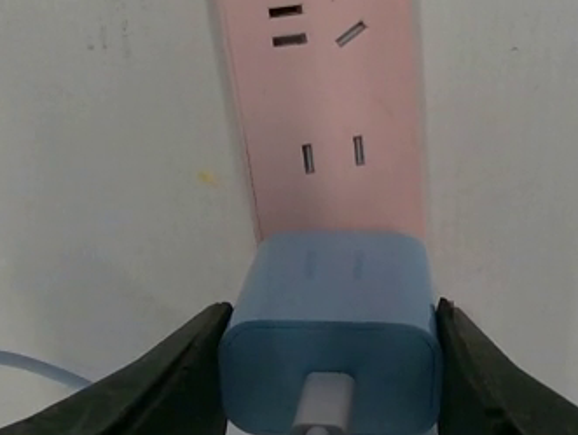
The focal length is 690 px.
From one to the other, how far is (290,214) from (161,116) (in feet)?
0.146

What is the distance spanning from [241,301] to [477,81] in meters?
0.100

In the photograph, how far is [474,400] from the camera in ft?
0.299

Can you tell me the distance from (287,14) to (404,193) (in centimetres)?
5.1

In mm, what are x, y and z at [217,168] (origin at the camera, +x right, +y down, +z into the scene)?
(-19, -13, 191)

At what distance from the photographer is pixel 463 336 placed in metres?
0.119

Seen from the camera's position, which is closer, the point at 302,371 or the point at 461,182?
the point at 302,371

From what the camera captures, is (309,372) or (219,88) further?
(219,88)

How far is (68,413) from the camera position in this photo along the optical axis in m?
0.090

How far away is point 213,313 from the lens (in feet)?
0.455

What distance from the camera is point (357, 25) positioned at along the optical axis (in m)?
0.156

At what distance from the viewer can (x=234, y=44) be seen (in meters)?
0.157

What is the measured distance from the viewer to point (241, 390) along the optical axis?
13.1 centimetres

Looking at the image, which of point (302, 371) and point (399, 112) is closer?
point (302, 371)

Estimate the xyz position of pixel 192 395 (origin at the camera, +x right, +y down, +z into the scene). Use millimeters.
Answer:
(-15, 29, 112)

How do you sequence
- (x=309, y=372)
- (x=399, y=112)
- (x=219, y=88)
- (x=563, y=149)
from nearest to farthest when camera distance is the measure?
(x=309, y=372) < (x=399, y=112) < (x=219, y=88) < (x=563, y=149)

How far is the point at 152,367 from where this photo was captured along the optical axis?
10.7 centimetres

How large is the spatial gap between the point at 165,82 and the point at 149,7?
0.019 m

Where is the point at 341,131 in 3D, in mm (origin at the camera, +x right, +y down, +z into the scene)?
(13, -20, 163)

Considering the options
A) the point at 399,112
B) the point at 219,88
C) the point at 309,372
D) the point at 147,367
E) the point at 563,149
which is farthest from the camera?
the point at 563,149

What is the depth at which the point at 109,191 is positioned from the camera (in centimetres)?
19.0

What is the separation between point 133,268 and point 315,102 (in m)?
0.075

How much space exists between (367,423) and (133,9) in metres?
0.113
